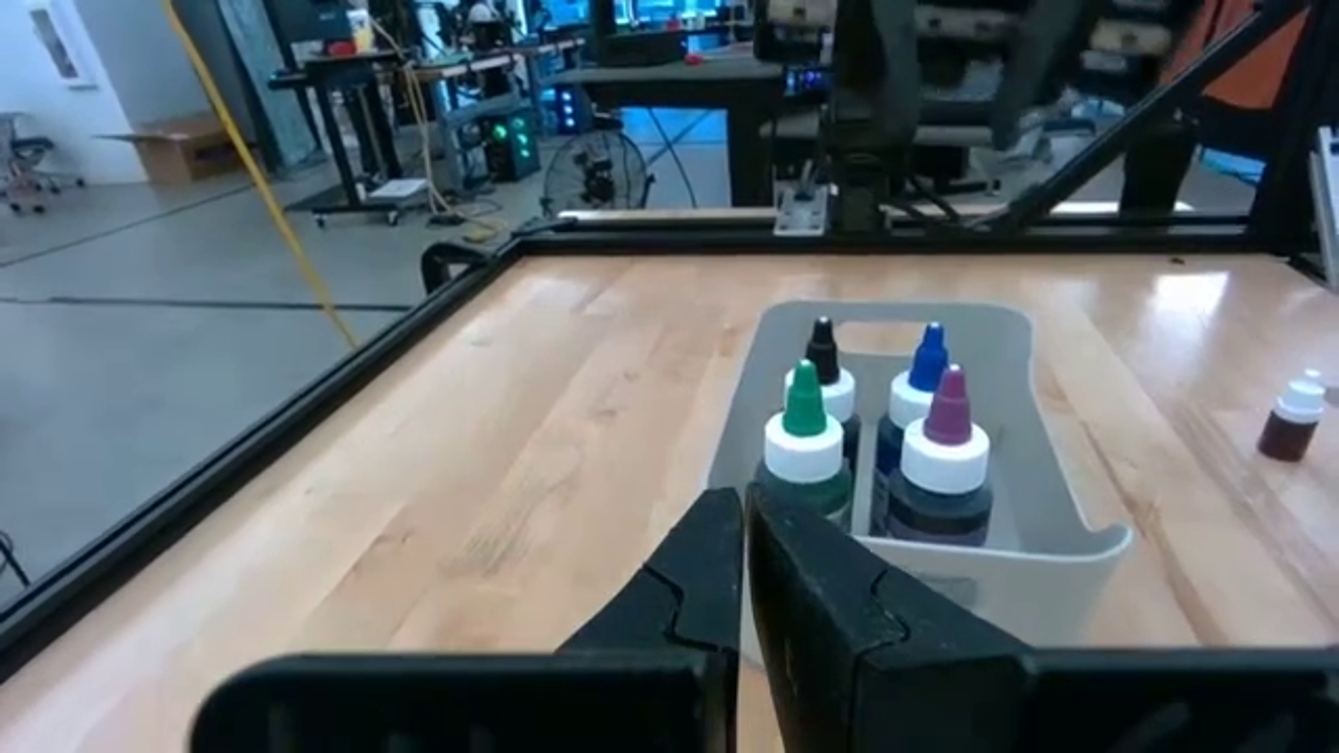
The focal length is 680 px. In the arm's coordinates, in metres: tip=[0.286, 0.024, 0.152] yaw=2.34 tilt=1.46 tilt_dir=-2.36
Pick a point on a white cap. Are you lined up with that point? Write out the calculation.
White cap: at (946, 469)
Where the gripper would land, going straight down: below the image
Offset right in the image ≈ 0.077 m
Offset up in the image ≈ 0.101 m
Image right, in the arm's axes = (cos(yaw), sin(yaw)) = (cos(2.34), sin(2.34)) = (-0.696, 0.718)
Image up, in the arm's axes = (-sin(yaw), cos(yaw)) = (-0.718, -0.696)
Move = offset right · image right + offset up · image up = 0.077 · (-0.696, 0.718) + 0.101 · (-0.718, -0.696) = (-0.126, -0.015) m
New position = tip + move = (0.286, 0.024) + (-0.126, -0.015) = (0.160, 0.009) m
Distance to move = √((-0.126)² + (-0.015)²) = 0.127 m
Lined up (within 0.02 m)? 0.127 ≥ 0.02, so no
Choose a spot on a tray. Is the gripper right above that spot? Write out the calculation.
Tray: at (1030, 582)
Where the gripper would land, going straight down: below the image
Offset right in the image ≈ 0.094 m
Offset up in the image ≈ 0.069 m
Image right, in the arm's axes = (cos(yaw), sin(yaw)) = (cos(2.34), sin(2.34)) = (-0.696, 0.718)
Image up, in the arm's axes = (-sin(yaw), cos(yaw)) = (-0.718, -0.696)
Move = offset right · image right + offset up · image up = 0.094 · (-0.696, 0.718) + 0.069 · (-0.718, -0.696) = (-0.115, 0.019) m
New position = tip + move = (0.286, 0.024) + (-0.115, 0.019) = (0.171, 0.043) m
Distance to move = √((-0.115)² + 0.019²) = 0.117 m
Lined up (within 0.02 m)? 0.117 ≥ 0.02, so no
